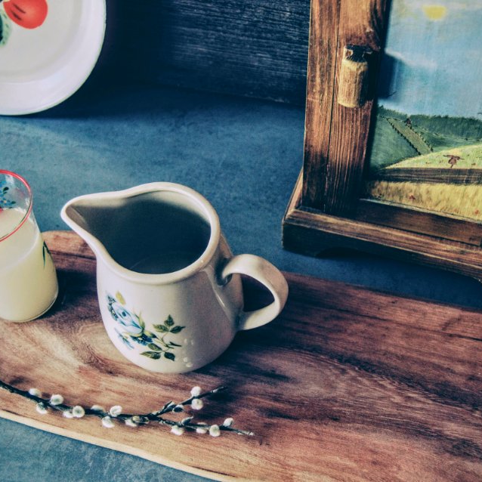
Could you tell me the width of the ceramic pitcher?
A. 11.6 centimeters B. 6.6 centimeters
A
